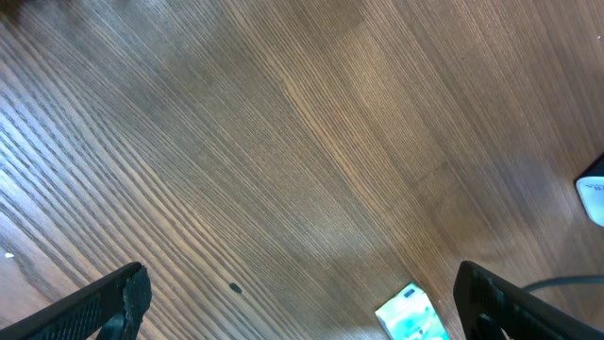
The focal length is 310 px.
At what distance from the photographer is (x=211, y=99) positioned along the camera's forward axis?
0.807ft

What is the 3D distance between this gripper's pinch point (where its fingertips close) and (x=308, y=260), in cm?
20.2

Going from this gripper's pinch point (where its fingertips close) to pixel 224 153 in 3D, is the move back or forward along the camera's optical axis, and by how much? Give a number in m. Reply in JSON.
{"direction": "forward", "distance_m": 0.159}

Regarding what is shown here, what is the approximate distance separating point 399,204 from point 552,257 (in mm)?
249

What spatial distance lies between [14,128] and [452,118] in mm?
372

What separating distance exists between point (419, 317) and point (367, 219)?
116 millimetres

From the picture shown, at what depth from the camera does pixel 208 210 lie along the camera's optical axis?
0.844 ft

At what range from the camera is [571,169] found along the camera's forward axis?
377 mm

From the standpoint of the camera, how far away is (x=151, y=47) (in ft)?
0.750

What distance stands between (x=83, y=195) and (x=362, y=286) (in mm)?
261

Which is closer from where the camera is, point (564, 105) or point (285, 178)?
point (285, 178)

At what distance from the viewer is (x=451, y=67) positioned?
1.008 feet

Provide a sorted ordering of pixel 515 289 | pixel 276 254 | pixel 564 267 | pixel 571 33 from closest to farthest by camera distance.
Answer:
pixel 515 289, pixel 276 254, pixel 571 33, pixel 564 267

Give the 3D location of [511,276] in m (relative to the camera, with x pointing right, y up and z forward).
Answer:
(0.258, -0.129, 0.373)

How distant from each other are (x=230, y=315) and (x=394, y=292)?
6.69 inches

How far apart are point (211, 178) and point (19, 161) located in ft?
0.434

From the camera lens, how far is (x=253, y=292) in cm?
27.9

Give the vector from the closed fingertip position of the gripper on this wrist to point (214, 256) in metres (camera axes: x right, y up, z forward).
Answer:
(-0.075, -0.040, 0.169)

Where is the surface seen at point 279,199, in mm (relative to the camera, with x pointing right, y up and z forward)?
(-20, -25, 274)

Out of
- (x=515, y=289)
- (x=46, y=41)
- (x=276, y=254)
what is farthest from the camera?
(x=276, y=254)

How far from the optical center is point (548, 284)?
39.5 centimetres

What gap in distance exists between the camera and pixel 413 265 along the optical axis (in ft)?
1.075

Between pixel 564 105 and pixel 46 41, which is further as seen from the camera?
pixel 564 105

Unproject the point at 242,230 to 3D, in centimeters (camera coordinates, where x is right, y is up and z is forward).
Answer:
(-5.3, -5.2, 26.8)

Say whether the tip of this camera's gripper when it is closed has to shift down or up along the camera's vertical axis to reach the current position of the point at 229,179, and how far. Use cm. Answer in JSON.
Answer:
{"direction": "up", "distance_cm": 2.6}

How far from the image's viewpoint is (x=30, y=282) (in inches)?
8.95

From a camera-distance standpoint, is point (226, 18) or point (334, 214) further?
point (334, 214)
